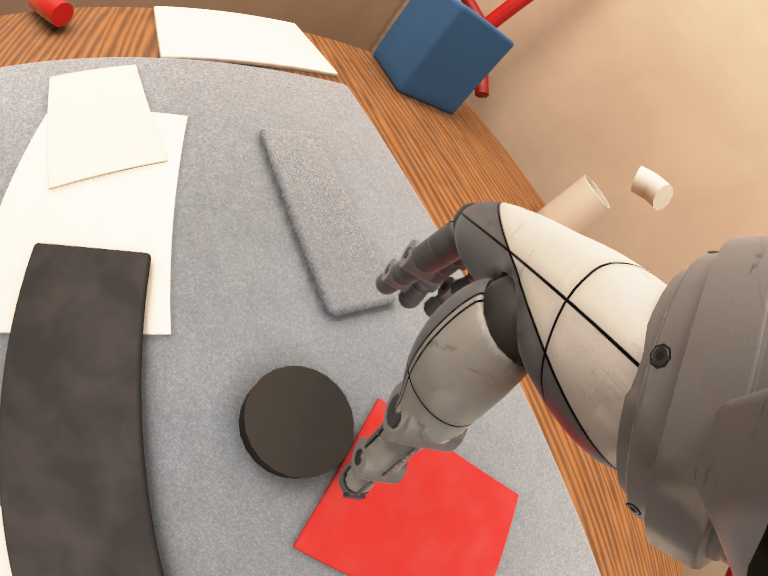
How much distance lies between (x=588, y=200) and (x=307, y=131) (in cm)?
68.2

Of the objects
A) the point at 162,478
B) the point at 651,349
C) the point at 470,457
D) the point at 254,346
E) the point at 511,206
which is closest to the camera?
the point at 651,349

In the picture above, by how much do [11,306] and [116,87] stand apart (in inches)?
12.91

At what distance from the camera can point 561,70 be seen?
1.06m

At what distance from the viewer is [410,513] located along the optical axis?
0.27m

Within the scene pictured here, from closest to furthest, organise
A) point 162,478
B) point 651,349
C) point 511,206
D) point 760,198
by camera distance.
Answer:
point 651,349, point 511,206, point 162,478, point 760,198

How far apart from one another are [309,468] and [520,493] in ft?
0.90

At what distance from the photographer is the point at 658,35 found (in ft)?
2.38

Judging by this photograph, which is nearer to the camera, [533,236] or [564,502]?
[533,236]

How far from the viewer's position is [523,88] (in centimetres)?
120.0

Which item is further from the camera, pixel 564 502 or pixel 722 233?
pixel 722 233

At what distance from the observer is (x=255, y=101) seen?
45.6cm

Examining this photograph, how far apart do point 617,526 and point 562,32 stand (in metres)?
1.60

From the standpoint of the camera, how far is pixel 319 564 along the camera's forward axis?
21.2cm

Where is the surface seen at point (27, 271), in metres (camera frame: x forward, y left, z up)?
(0.178, 0.291, 0.013)

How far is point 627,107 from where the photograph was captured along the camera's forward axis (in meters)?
0.91

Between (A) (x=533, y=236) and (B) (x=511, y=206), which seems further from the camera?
(B) (x=511, y=206)

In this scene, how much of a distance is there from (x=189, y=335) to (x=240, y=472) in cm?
11.8

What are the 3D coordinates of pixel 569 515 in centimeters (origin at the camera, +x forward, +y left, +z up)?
(37.0, -26.2, -32.1)

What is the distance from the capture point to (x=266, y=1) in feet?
4.13

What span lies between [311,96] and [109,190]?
1.300 ft

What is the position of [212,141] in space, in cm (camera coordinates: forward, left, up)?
(37.2, 21.3, 18.2)

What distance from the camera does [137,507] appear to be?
0.16 m
